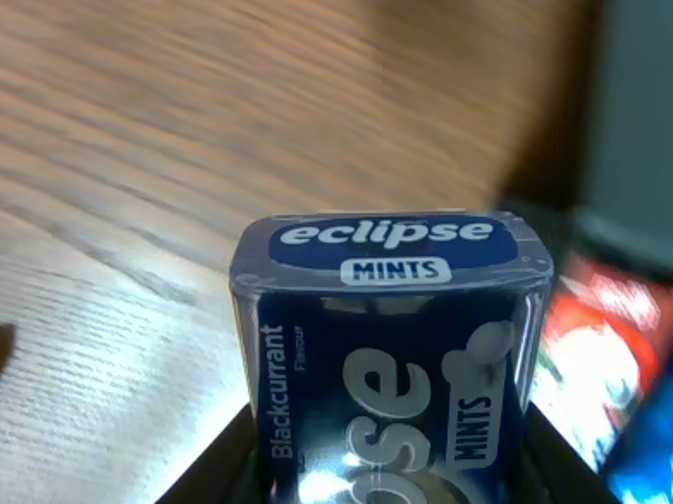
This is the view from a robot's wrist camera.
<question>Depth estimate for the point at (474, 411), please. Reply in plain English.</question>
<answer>Looks like 0.071 m.</answer>
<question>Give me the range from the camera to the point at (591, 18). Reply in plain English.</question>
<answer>Maybe 0.233 m.</answer>
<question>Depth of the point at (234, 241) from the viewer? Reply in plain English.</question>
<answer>0.246 m.</answer>
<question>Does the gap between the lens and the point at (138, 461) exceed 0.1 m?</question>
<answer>yes</answer>
